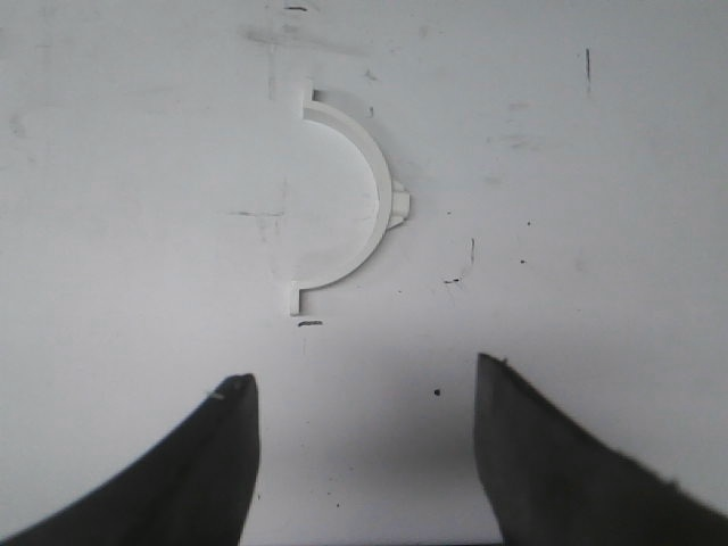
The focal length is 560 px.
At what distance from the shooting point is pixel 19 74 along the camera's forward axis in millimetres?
356

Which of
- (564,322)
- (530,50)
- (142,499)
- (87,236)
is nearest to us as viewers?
(142,499)

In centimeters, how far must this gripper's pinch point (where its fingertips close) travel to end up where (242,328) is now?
24.8

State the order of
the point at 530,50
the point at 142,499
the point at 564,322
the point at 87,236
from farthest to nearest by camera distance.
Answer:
the point at 530,50, the point at 564,322, the point at 87,236, the point at 142,499

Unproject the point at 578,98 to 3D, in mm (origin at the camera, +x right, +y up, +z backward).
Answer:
(155, 114, -400)

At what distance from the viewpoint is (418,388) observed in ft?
1.18

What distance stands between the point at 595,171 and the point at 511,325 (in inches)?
4.95

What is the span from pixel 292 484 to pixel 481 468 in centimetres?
25.4

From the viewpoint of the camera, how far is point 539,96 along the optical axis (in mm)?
397

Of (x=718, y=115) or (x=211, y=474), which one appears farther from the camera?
(x=718, y=115)

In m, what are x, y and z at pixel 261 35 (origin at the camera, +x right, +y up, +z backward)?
(-0.067, 0.151, -0.379)

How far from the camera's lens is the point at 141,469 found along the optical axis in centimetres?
8.0

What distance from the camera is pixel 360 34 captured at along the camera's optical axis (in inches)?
15.26

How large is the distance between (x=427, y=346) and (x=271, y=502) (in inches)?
5.28

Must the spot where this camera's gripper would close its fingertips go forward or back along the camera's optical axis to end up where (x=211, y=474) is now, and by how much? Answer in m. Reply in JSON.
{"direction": "back", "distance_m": 0.032}

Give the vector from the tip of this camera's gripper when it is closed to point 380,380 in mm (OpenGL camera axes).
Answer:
(10, -45, -240)

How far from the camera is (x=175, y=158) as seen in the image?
1.184 feet

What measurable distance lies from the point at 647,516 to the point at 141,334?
32.6 cm

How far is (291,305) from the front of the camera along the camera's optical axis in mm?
355

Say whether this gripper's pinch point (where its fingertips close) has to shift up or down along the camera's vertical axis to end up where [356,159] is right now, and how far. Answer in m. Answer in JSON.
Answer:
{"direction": "up", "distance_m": 0.099}

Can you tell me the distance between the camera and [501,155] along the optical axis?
387 mm

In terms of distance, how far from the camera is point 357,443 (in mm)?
350

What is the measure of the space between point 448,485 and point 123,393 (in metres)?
0.21

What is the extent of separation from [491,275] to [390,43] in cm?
17.4

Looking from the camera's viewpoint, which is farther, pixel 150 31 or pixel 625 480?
pixel 150 31

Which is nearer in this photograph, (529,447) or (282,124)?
(529,447)

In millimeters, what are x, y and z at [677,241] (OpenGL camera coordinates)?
(221, 13, -394)
